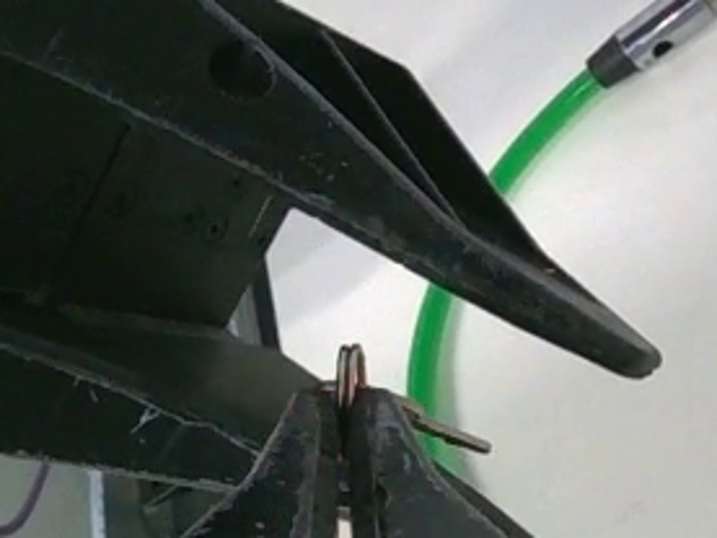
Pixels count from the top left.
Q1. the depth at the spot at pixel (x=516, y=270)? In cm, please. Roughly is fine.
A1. 17cm.

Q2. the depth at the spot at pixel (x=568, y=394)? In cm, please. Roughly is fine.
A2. 47cm.

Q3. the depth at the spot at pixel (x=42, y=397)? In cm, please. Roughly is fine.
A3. 16cm.

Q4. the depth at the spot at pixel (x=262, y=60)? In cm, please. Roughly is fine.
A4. 15cm.

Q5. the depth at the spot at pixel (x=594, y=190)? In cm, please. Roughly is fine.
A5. 51cm.

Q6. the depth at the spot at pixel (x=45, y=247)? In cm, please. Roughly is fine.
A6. 18cm.

